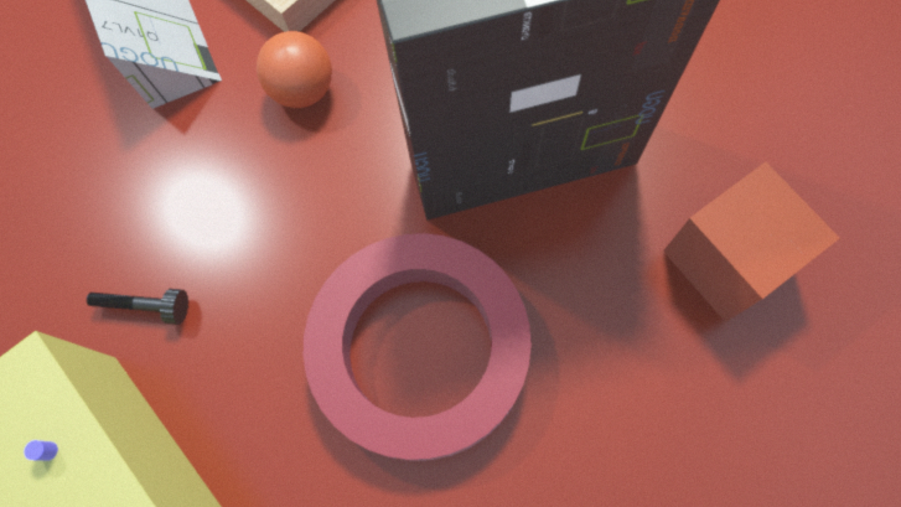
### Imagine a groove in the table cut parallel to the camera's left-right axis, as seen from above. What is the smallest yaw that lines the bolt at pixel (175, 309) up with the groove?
About 6°

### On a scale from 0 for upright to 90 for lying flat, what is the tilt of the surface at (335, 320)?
About 90°

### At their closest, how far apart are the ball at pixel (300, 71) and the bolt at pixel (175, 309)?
About 0.119 m

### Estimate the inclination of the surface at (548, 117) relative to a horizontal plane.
About 90°

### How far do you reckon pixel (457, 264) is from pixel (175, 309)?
About 0.151 m

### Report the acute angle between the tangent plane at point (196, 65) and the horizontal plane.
About 51°

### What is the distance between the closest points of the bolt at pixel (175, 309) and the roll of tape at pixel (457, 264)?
About 0.073 m

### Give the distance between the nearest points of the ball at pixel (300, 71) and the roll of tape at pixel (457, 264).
About 0.098 m

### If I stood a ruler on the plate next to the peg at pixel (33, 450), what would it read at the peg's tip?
About 0.010 m

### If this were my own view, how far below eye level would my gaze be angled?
About 72°

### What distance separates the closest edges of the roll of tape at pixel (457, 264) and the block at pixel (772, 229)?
About 0.088 m

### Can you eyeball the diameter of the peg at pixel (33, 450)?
About 0.008 m

